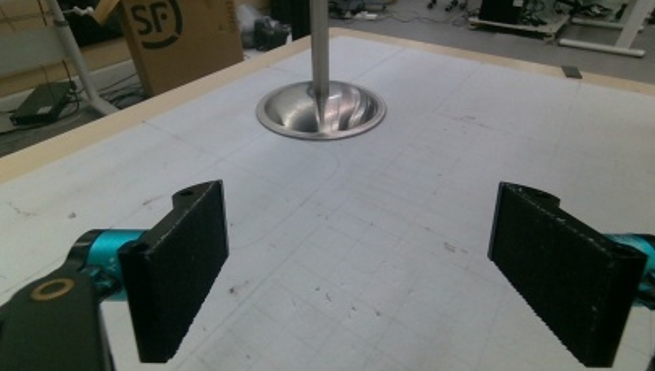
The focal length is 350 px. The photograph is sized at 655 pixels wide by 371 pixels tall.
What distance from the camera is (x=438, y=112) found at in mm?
402

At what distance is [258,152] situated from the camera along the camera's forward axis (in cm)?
33.9

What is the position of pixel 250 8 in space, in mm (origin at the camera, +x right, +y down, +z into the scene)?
(-554, -1276, 2507)

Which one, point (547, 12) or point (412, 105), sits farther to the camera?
point (547, 12)

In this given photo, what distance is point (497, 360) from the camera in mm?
184

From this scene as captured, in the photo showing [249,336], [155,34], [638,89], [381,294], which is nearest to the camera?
[249,336]

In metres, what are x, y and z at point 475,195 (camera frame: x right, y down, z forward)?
(0.121, 0.009, 0.287)

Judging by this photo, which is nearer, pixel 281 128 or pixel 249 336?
pixel 249 336

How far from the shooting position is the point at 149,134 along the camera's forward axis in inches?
14.49

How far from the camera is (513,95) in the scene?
0.44 m

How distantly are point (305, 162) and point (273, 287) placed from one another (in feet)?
0.45

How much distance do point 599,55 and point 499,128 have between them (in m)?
2.89

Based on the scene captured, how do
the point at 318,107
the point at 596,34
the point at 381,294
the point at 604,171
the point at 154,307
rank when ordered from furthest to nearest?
the point at 596,34
the point at 318,107
the point at 604,171
the point at 381,294
the point at 154,307

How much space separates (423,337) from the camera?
0.19 meters

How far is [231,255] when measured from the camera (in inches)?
9.45

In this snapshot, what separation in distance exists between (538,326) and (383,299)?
3.44 inches

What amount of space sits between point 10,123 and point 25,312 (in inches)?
90.53

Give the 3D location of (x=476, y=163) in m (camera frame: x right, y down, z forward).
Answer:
(0.137, -0.020, 0.322)

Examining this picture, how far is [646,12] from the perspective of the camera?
2.47m

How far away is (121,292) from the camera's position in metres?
0.07

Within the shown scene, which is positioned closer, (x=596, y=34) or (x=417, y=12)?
(x=596, y=34)

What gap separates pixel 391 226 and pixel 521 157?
163 mm

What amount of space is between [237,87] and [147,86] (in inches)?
63.34
